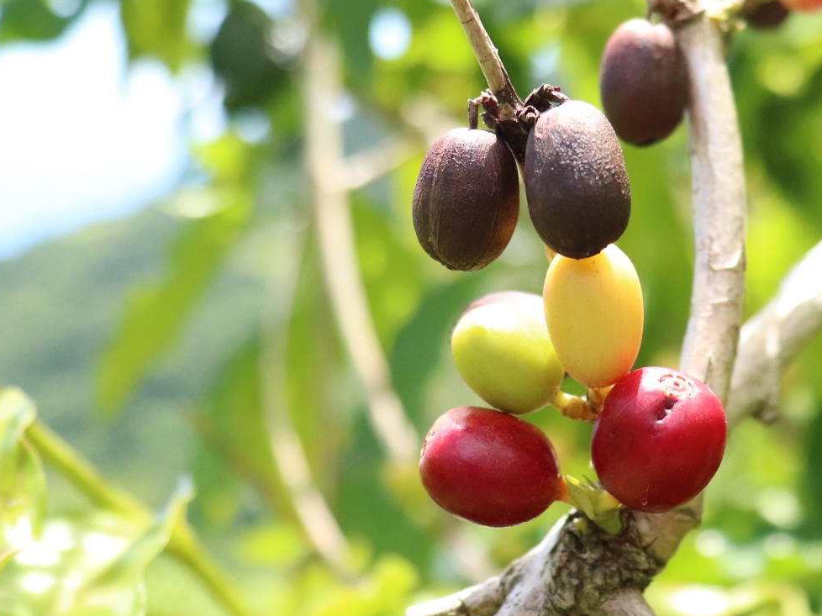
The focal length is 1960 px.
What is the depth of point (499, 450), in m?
0.186
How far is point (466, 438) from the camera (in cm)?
18.7
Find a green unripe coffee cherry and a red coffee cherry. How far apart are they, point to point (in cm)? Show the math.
Green unripe coffee cherry: at (508, 351), depth ≈ 18.8 cm
Red coffee cherry: at (489, 467), depth ≈ 18.6 cm
Gap across the image ≈ 1.1 cm
Depth gap = 18.8 - 18.6 = 0.2 cm
Distance = √(gap across the image² + depth gap²) = √(1.1² + 0.2²) = 1.1 cm
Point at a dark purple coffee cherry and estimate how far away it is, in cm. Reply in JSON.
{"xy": [576, 180], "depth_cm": 17.6}
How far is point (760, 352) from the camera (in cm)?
20.0
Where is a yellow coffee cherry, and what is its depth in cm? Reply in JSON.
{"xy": [595, 314], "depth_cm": 18.6}
